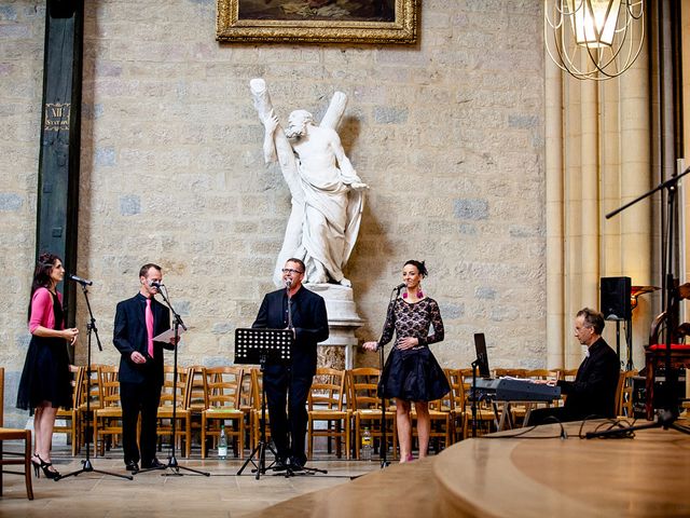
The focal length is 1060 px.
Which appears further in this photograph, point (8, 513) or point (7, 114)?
point (7, 114)

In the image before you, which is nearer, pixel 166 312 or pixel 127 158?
pixel 166 312

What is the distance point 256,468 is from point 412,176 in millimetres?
4133

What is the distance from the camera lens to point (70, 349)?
418 inches

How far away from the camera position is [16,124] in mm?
11000

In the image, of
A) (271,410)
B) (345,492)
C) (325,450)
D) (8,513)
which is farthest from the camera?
(325,450)

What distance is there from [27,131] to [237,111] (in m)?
2.17

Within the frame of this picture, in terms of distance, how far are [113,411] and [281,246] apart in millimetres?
2757

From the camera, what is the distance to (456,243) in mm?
11078

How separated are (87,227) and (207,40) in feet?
7.57

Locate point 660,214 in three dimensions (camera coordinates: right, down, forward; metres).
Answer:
(3.13, -0.44, 10.57)

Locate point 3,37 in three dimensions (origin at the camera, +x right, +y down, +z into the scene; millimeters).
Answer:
(-3559, -2311, 11102)

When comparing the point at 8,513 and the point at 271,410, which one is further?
the point at 271,410

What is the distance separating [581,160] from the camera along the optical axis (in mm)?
10930

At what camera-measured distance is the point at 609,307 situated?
31.8ft

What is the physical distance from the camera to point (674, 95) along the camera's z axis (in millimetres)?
10812

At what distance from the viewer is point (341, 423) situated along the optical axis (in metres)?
9.73

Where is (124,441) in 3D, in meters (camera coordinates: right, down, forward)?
(-1.61, 1.33, 7.77)

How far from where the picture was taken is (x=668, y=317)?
193 inches

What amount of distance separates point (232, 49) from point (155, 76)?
845mm

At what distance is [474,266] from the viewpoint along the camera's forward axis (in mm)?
11078

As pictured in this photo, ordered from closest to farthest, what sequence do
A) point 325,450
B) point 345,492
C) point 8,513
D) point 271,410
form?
point 345,492, point 8,513, point 271,410, point 325,450

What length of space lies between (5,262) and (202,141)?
235 cm
